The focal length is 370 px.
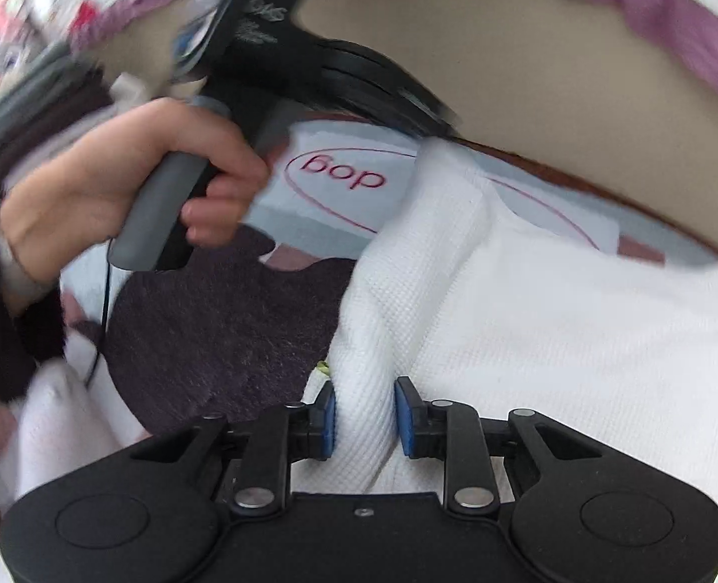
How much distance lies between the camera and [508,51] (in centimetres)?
21.9

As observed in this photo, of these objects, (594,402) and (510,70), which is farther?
(510,70)

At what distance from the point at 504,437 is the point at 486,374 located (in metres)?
0.06

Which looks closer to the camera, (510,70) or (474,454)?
(474,454)

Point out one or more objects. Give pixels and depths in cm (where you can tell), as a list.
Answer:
- white waffle-knit garment (569, 334): 15.4 cm
- purple-edged quilt (694, 24)
- cable (105, 319)
- rug (228, 342)

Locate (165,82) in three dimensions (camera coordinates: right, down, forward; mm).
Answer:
(-284, -313, 428)

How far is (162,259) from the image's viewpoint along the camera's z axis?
5.66 inches

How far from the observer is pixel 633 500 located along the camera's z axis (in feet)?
0.15

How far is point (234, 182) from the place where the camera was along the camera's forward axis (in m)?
0.15

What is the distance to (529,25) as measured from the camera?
192 mm

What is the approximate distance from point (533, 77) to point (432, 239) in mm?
182

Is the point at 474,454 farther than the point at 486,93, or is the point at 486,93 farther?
the point at 486,93

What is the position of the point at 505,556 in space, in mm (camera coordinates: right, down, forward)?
(23, 40, 43)

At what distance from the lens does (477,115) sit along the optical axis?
0.28 meters

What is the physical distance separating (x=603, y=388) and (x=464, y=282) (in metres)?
0.08

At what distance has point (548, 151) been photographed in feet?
0.88

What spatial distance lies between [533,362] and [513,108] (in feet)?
0.71

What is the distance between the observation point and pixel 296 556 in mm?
44
